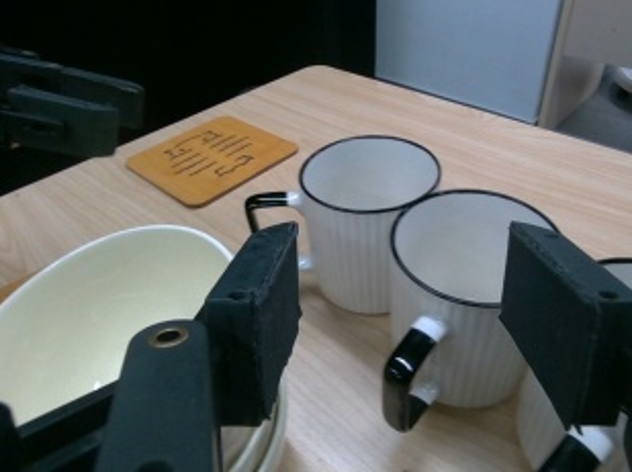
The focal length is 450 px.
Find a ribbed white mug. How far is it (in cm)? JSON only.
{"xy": [448, 238], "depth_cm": 26.2}
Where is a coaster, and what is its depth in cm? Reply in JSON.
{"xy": [201, 162], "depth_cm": 47.2}
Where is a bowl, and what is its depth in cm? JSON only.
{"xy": [41, 354], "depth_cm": 19.6}
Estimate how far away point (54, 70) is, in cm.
23.1
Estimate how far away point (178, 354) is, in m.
0.062
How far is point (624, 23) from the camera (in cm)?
129.0
